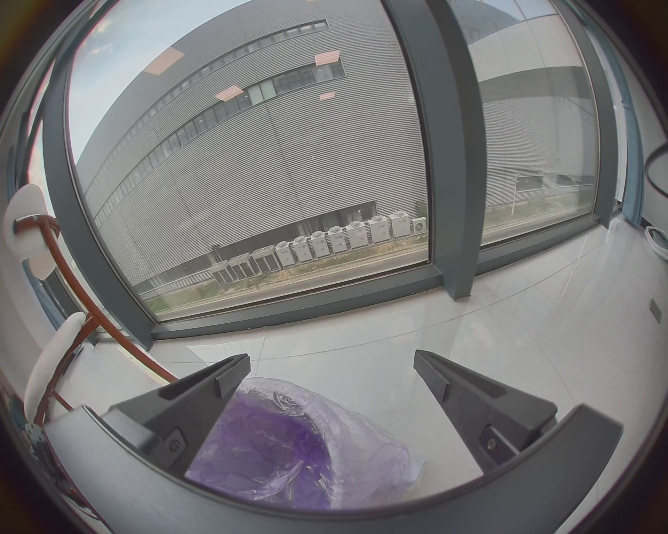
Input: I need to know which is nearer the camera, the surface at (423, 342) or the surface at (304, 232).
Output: the surface at (423, 342)
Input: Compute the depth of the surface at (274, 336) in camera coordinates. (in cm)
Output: 57.7 centimeters
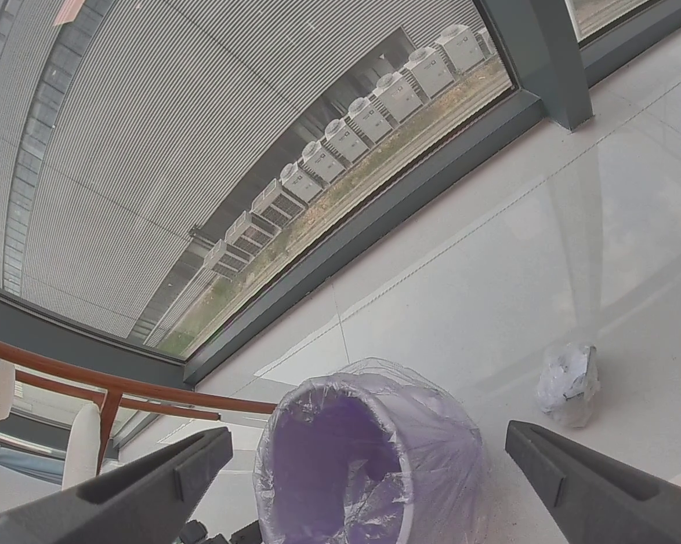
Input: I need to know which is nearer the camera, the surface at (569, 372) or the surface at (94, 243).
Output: the surface at (569, 372)
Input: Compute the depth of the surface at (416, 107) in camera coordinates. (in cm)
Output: 56.4 centimeters
